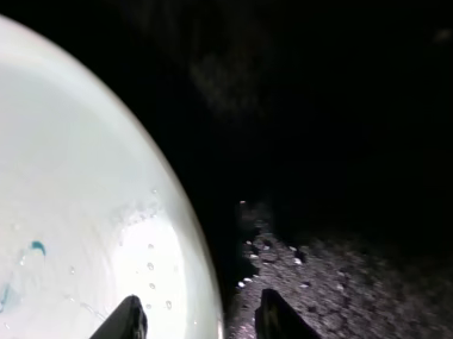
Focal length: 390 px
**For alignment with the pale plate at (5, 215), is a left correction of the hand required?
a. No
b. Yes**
b.

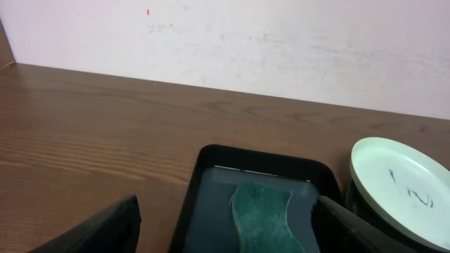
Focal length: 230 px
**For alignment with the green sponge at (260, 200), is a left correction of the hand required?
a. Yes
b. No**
b.

